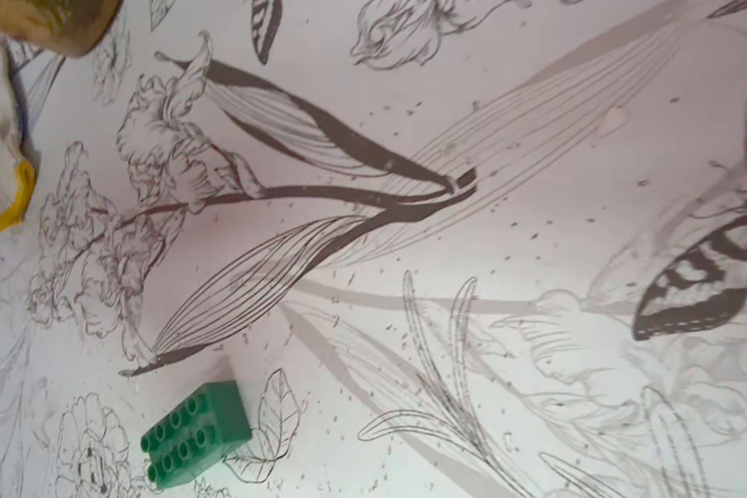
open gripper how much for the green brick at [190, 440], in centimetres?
3.5 centimetres

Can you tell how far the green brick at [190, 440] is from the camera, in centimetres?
27.1 centimetres

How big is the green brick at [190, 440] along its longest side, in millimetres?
65 millimetres

